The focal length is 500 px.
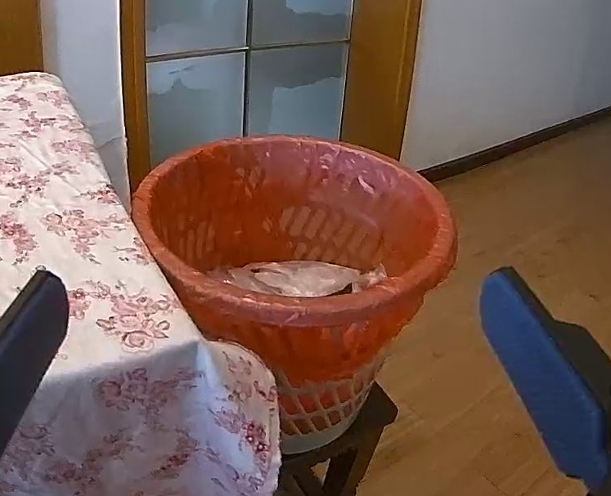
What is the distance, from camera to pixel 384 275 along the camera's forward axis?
1.807 ft

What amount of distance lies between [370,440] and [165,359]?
17.09 inches

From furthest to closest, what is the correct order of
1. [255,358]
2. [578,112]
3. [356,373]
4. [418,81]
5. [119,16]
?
[578,112], [418,81], [119,16], [356,373], [255,358]

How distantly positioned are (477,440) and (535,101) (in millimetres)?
1942

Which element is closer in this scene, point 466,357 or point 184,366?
point 184,366

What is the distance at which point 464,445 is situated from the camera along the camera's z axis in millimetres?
1060

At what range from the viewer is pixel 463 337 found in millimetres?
1362

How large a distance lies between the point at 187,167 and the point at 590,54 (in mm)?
2955

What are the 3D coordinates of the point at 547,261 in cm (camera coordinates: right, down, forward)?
(87.5, 8.6, 168.4)

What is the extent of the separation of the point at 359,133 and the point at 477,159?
0.680 meters

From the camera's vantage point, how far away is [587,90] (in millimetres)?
2725

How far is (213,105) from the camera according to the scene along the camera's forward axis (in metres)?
1.669

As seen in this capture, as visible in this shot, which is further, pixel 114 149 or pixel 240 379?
pixel 114 149

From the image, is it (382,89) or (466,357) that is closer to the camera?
(466,357)

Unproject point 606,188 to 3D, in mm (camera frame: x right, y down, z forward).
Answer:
(1538, -225, 2231)

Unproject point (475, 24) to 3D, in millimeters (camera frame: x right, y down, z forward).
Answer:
(706, -873, 1804)

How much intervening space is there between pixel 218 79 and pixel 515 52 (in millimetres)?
1393

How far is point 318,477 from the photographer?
880mm

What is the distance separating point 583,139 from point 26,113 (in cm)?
311.0

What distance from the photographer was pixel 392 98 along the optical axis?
175.7 cm

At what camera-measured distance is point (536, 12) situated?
2.018 metres

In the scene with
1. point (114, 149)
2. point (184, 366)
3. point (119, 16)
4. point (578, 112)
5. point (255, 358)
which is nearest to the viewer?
point (184, 366)

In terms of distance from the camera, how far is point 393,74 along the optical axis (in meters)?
1.715
